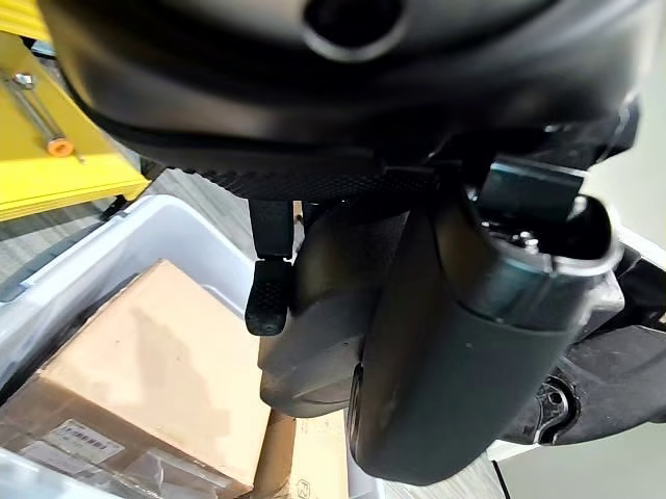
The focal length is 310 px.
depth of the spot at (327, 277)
9.3 cm.
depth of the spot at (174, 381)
35.2 cm.
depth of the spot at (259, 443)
39.6 cm.
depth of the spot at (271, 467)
38.7 cm.
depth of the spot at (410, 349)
6.9 cm.
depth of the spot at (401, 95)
4.7 cm.
